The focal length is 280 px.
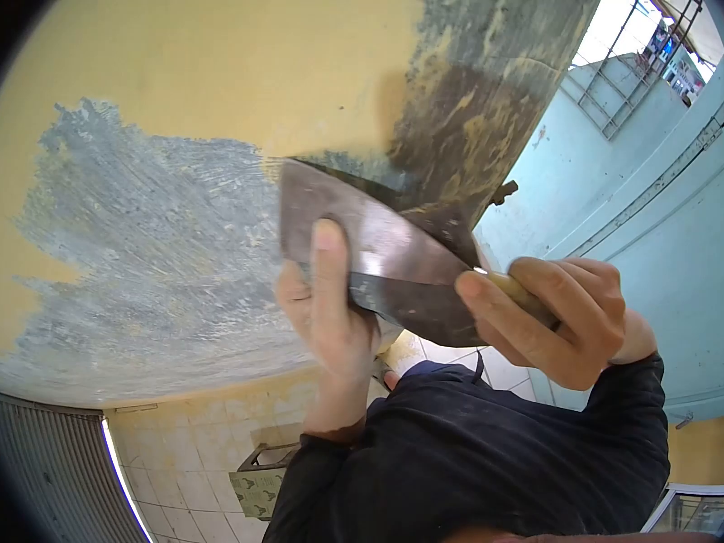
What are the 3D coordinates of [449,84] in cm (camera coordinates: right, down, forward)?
(4.3, -9.8, 11.6)

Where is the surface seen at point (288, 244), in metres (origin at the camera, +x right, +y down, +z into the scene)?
(-0.048, -0.018, 0.177)

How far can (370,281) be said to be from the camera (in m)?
0.180

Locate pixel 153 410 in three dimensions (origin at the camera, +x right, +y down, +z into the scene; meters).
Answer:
(-1.438, 0.929, 1.313)

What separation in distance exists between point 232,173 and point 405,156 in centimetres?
10.4

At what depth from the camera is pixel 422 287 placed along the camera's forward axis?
0.175 m

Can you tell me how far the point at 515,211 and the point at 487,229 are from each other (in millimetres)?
370

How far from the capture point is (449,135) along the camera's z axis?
0.153m

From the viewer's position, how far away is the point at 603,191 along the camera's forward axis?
805 mm

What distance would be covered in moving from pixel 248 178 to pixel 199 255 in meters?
0.087

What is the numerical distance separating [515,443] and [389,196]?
0.884 feet

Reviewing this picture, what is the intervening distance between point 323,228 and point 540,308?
0.434ft

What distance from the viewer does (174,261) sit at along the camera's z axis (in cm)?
18.0

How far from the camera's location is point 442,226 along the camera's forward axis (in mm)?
141

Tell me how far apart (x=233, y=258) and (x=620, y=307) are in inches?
10.63

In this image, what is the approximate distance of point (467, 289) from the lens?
0.142m

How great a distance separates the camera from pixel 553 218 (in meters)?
1.161

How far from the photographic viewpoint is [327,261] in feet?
0.530
